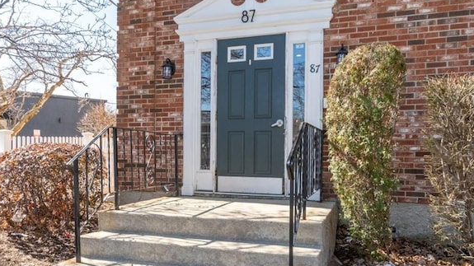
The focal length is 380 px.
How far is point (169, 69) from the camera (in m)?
5.25
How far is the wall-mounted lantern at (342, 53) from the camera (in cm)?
443.8
